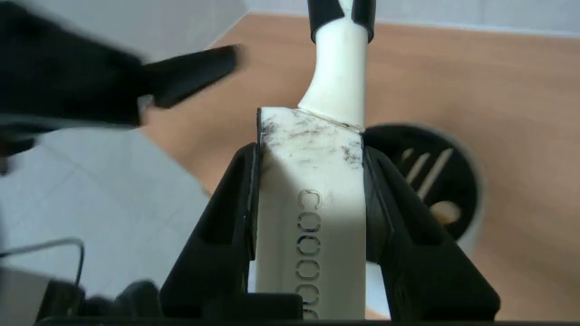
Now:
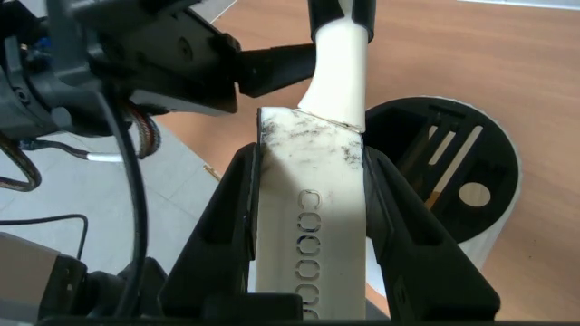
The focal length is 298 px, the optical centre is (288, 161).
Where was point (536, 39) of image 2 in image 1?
[508, 62]
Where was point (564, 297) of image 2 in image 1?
[540, 307]
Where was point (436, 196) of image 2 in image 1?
hidden
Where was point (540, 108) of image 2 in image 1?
[513, 126]
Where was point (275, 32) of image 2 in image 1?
[266, 57]
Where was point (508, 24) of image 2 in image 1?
[482, 48]
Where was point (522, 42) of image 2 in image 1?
[495, 64]
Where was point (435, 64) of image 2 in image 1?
[416, 86]
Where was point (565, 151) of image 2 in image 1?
[536, 167]
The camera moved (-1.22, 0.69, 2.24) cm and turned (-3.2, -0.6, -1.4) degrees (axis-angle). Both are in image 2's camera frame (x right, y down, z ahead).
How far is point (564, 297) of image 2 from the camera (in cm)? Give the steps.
Same point in image 1: (540, 307)
Lens distortion: small
With the camera's turn undone = (540, 307) rotated by (3.2, 0.6, 1.4) degrees = (535, 294)
Disparity in x = 535 - 564 = -29 px
Pixels from centre = 535 - 288 = 247 px
Depth = (focal length × move right - pixels from centre × move ahead) / disparity = (298 × (-1.22) - 247 × 2.24) / (-29) = (-363.56 - 553.28) / (-29) = -916.84 / (-29) = 31.6 cm
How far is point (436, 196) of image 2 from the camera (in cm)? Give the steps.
Same point in image 1: hidden, so can't triangulate
Estimated depth ≈ 23.1 cm
